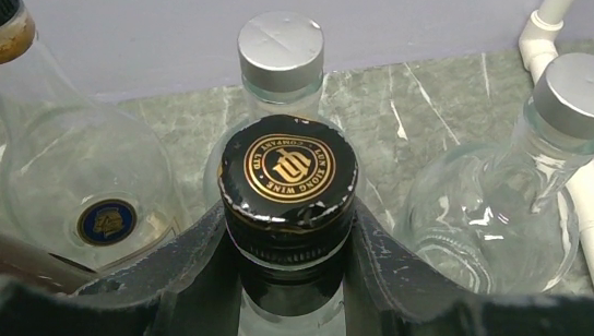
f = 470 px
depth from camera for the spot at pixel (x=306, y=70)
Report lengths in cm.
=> 17.3
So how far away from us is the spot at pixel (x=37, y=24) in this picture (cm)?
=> 39.5
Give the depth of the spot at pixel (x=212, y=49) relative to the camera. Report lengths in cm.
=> 44.6
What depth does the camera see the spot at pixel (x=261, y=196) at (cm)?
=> 9.8
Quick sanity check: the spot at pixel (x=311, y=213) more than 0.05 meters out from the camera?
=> yes
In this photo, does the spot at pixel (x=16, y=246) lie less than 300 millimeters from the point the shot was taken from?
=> yes
